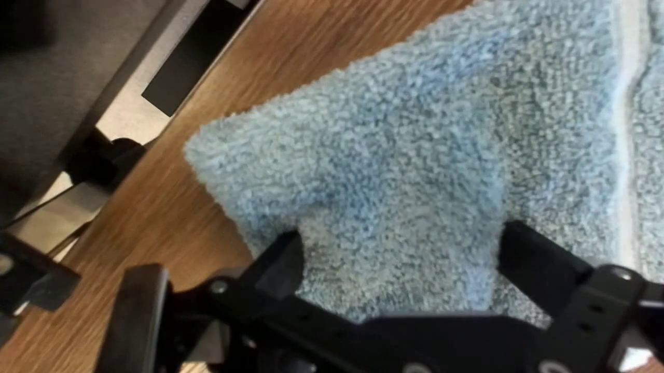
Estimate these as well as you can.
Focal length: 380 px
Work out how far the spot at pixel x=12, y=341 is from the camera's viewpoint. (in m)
~0.158 m
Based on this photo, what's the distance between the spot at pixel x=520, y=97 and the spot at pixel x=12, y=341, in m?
~0.220 m
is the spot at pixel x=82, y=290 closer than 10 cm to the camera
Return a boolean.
False
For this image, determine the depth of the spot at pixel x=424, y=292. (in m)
~0.146 m
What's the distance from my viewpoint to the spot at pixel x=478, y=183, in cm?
~13.4 cm
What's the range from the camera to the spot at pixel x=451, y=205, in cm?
~13.8 cm
